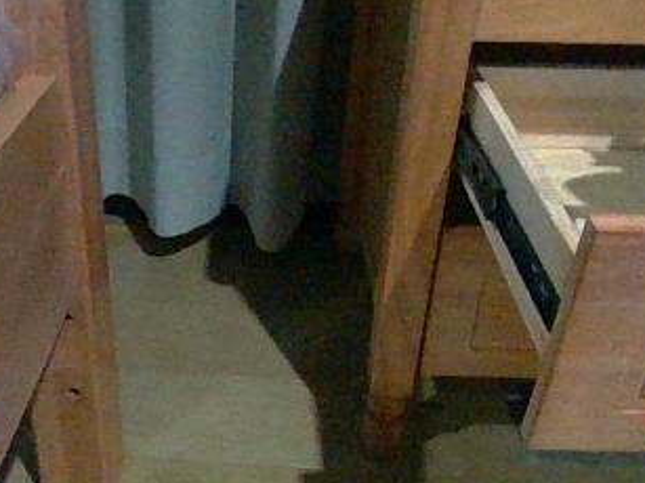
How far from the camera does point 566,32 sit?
54.2 centimetres

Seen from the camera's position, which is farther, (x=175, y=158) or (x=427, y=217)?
(x=175, y=158)

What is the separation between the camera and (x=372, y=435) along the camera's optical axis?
74.3cm

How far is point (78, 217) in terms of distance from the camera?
535mm

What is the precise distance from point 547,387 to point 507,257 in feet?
0.36

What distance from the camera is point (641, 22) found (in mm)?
544

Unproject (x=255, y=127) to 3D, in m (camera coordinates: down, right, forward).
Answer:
(-0.132, -0.079, 0.964)

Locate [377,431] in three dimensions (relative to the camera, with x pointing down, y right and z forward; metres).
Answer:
(0.165, 0.046, 0.734)

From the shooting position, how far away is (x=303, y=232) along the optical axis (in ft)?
3.78

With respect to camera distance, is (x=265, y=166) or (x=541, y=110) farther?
(x=265, y=166)

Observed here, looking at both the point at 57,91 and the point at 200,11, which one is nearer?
the point at 57,91

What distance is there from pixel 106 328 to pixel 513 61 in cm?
34.8

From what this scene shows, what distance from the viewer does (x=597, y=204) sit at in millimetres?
486

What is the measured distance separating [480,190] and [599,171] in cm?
7.6

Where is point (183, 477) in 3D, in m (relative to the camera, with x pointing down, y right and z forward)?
(0.214, -0.126, 0.749)

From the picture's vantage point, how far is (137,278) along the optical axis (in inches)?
40.73

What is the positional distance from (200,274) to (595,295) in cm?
76.8

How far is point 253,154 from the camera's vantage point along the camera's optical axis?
98.7 centimetres

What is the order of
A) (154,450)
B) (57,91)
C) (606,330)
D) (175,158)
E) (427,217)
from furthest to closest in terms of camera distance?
(175,158), (154,450), (427,217), (57,91), (606,330)

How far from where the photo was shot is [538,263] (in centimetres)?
40.1

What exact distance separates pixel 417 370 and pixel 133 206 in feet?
1.93

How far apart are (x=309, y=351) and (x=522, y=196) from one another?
1.732 ft

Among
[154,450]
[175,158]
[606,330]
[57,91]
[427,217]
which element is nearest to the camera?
[606,330]
